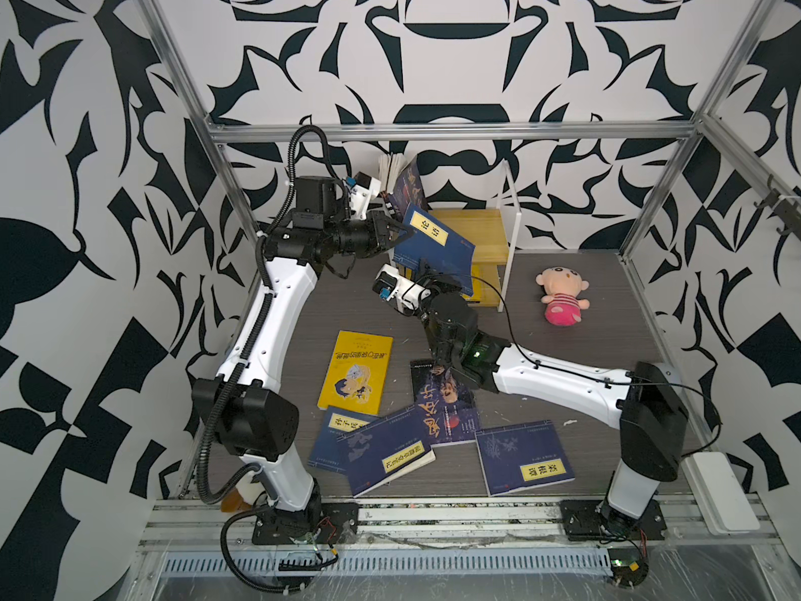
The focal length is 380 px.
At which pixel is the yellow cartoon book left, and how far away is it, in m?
(356, 377), 0.945 m
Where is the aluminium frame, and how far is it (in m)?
(697, 129), 0.934 m
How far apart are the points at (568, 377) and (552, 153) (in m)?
0.726
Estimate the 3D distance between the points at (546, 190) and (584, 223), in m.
0.191
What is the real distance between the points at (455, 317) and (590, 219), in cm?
84.2
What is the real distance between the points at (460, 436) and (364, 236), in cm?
49.5
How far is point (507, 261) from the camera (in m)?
0.929
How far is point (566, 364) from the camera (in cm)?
53.3
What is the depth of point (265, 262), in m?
0.532
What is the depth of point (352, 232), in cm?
65.0
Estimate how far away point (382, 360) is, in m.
0.981
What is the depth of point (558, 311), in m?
1.020
